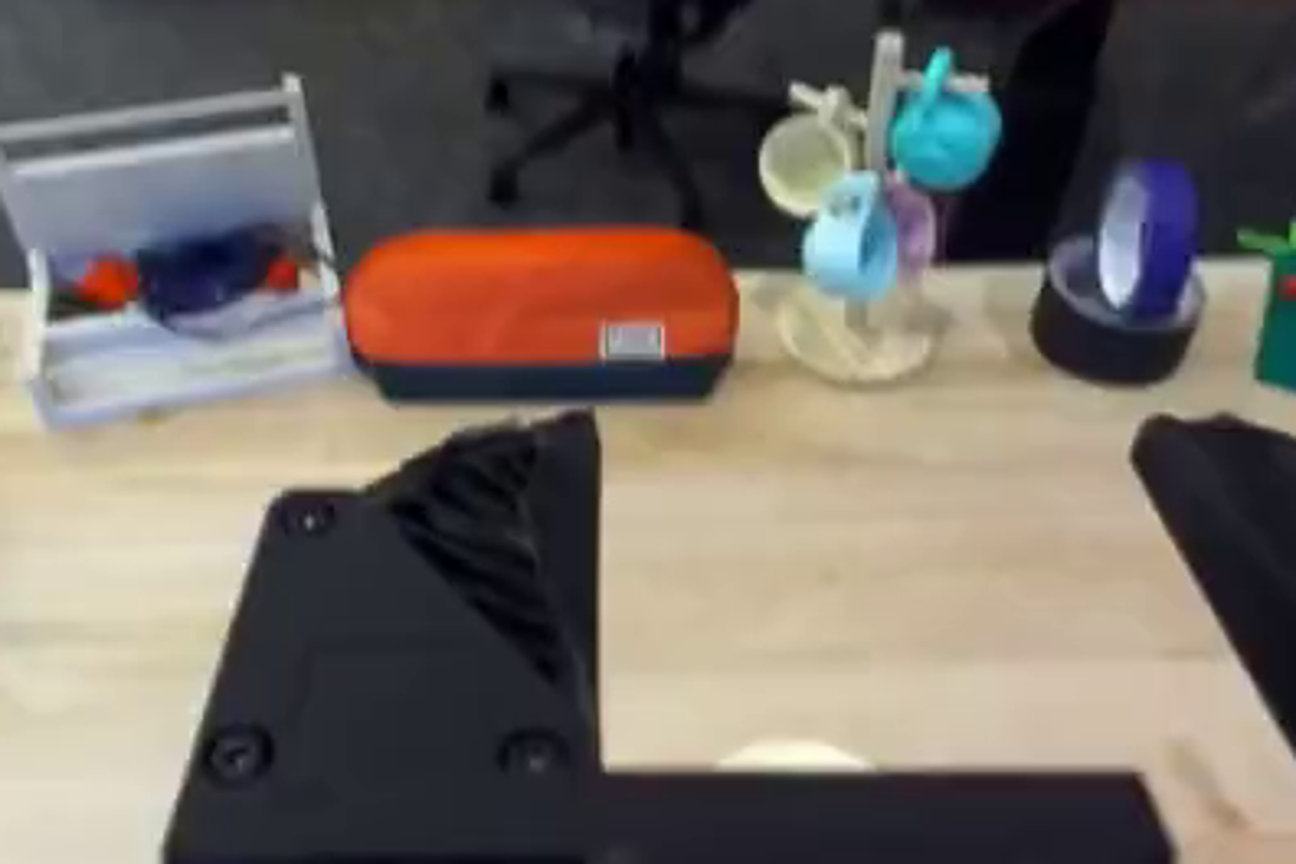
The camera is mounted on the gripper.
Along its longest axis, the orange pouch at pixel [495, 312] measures two hundred thirty-one millimetres.
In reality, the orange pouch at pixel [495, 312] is one hundred two millimetres wide.
